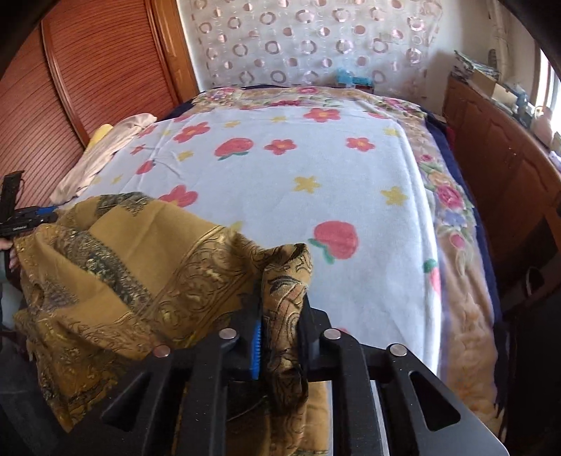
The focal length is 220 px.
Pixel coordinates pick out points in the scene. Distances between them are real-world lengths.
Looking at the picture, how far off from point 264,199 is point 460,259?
439mm

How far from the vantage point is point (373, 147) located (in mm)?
207

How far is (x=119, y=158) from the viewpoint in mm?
284

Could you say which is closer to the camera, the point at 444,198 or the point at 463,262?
the point at 463,262

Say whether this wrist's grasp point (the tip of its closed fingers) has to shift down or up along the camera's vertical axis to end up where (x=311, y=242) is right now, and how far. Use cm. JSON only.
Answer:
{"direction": "up", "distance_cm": 3.4}

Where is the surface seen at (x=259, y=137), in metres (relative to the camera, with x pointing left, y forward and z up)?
(0.023, 0.232, 0.118)

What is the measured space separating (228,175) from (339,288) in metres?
0.141

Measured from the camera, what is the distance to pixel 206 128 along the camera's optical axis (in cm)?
26.9

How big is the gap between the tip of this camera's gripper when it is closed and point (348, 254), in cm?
5.2

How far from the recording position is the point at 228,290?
0.384 feet

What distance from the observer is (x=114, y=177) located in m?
0.247

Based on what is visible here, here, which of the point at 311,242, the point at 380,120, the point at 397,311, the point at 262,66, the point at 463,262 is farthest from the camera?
the point at 262,66

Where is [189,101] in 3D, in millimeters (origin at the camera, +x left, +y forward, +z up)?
(531, 1015, 810)

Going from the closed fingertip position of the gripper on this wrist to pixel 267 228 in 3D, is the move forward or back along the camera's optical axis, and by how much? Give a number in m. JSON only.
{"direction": "forward", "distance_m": 0.028}

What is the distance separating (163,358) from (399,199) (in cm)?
19.3

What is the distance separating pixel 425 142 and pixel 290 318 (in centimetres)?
87.5

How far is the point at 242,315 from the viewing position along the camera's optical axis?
0.089m

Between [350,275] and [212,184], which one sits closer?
[350,275]

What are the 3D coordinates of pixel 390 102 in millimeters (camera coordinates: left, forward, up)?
(-587, 869, 718)

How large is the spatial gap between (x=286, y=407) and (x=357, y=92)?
1328mm

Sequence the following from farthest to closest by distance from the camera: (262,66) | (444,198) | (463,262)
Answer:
1. (262,66)
2. (444,198)
3. (463,262)

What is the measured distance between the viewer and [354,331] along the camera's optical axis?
0.109 metres

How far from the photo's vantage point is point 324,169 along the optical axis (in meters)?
0.189

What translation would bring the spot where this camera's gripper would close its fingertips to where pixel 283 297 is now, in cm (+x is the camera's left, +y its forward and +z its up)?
(-0.1, -3.5, 1.1)

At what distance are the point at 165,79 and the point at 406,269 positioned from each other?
1495 mm

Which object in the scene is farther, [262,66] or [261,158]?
[262,66]

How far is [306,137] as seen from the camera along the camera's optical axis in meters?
0.223
